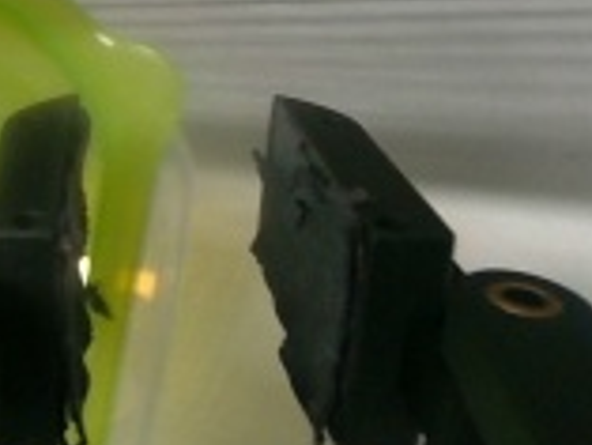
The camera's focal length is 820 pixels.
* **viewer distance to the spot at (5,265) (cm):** 6.8
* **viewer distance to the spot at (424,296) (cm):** 8.3
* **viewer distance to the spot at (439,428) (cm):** 8.2
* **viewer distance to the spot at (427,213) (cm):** 8.5
